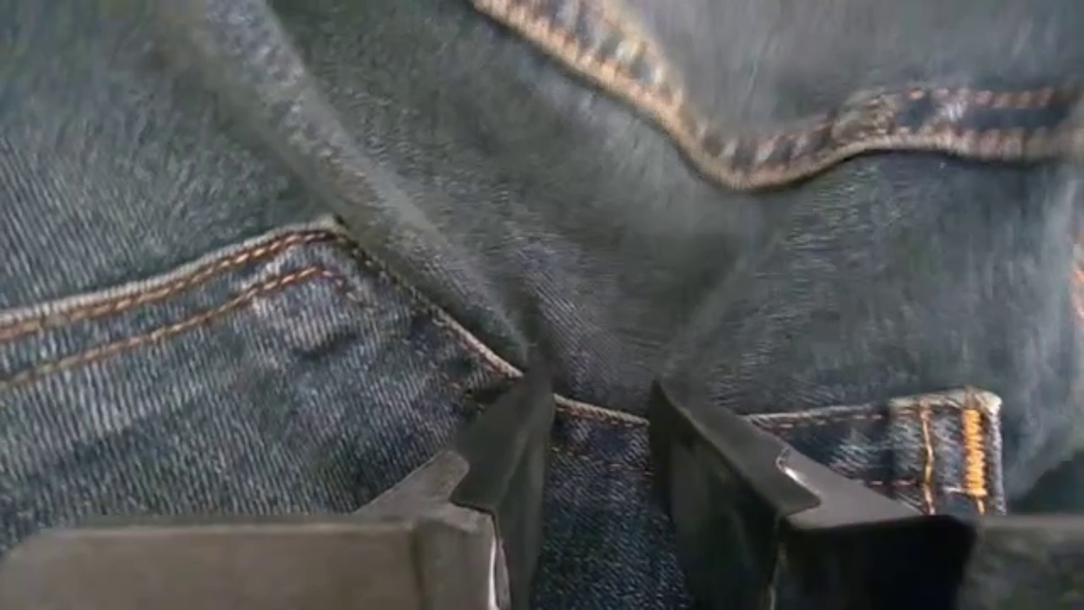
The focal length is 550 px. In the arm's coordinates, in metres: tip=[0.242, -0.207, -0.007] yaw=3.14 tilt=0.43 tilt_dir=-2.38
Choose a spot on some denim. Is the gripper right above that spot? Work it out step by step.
Denim: at (732, 195)
Where the gripper would land: (597, 406)
Error right in the image ≈ 0.032 m
Error up in the image ≈ 0.044 m
Image right, in the arm's axes = (cos(yaw), sin(yaw)) = (cos(3.14), sin(3.14)) = (-1.000, 0.002)
Image up, in the arm's axes = (-sin(yaw), cos(yaw)) = (-0.002, -1.000)
Move = error right × image right + error up × image up = 0.032 × (-1.000, 0.002) + 0.044 × (-0.002, -1.000) = (-0.032, -0.044) m
Goal = tip + move = (0.242, -0.207) + (-0.032, -0.044) = (0.210, -0.251) m
Length of the move = √((-0.032)² + (-0.044)²) = 0.054 m
Lined up (within 0.02 m)? 0.054 ≥ 0.02, so no
